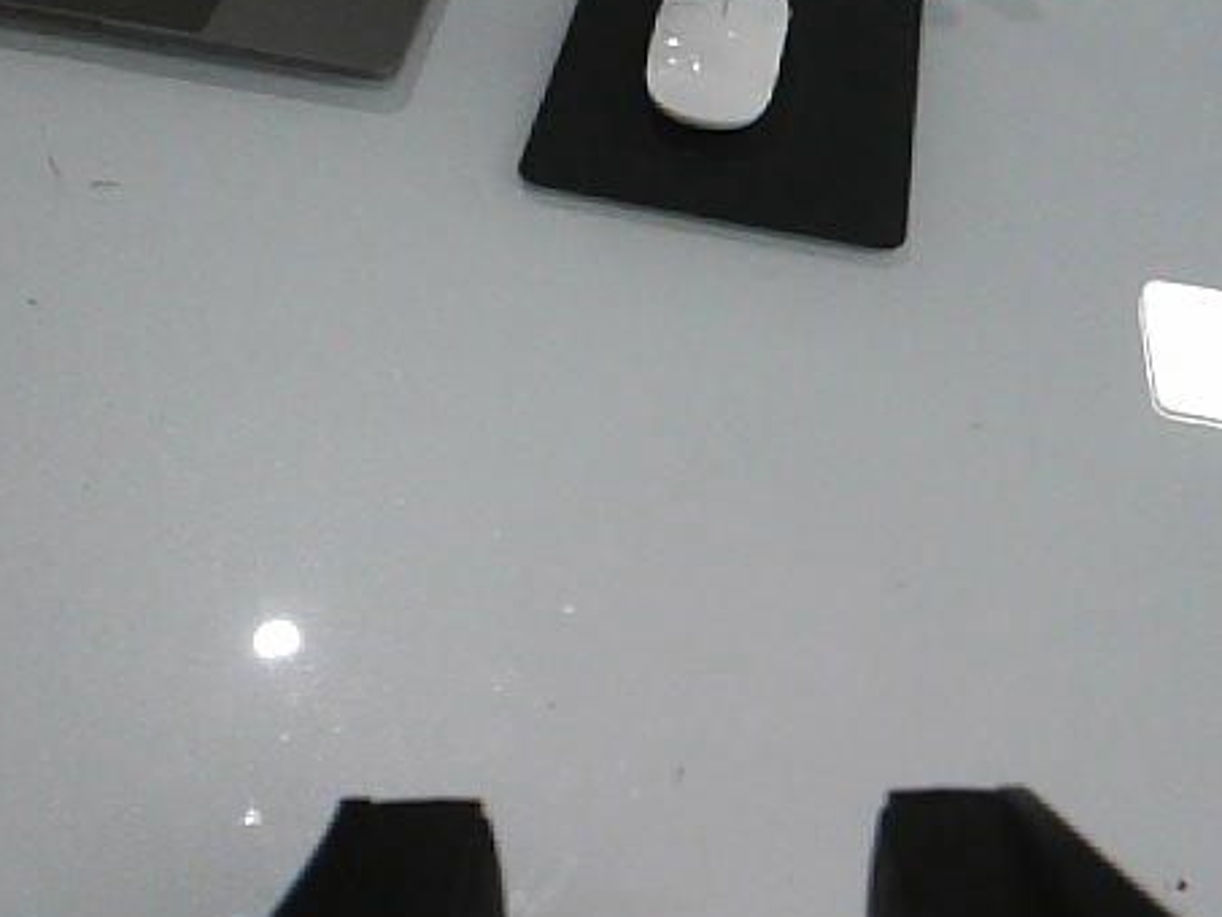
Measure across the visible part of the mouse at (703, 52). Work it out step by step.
Physical size ≈ 5.7 cm
Edge pixels: (651, 42), (778, 67)
Apparent size = sqrt((778 - 651)^2 + (67 - 42)^2) = 129 px
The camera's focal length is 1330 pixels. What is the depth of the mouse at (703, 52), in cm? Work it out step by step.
Depth = focal length * physical size / apparent size = 1330 * 5.7 / 129 = 58.8 cm
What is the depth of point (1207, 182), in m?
0.603
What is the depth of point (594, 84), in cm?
59.5
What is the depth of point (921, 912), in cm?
9.8
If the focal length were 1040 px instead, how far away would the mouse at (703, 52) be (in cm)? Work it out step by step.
Depth = focal length * physical size / apparent size = 1040 * 5.7 / 129 = 46.0 cm
